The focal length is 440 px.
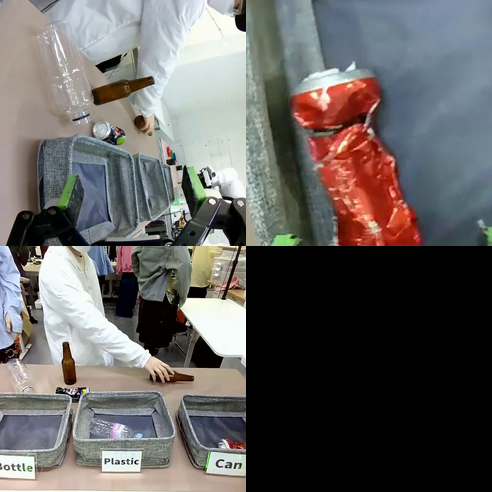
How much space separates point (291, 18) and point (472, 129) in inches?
5.32

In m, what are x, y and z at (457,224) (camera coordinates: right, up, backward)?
(0.057, -0.066, -0.277)

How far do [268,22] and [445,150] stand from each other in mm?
140

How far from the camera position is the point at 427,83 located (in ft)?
0.89

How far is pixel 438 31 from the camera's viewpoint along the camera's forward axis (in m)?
0.27

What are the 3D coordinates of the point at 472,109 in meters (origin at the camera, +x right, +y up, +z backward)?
(0.064, 0.008, -0.268)

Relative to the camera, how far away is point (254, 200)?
217mm

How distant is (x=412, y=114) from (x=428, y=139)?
0.02 m

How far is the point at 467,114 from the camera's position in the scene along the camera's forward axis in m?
0.27

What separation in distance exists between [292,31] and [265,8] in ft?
0.08

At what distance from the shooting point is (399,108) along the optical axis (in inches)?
10.84

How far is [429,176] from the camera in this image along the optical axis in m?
0.28

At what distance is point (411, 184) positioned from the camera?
0.28 m

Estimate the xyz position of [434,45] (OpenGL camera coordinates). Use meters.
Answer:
(0.040, 0.048, -0.268)

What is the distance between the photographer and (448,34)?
0.871ft

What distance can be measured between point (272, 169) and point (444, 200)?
0.371ft

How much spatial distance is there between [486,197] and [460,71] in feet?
0.27

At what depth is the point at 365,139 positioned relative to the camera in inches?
9.55
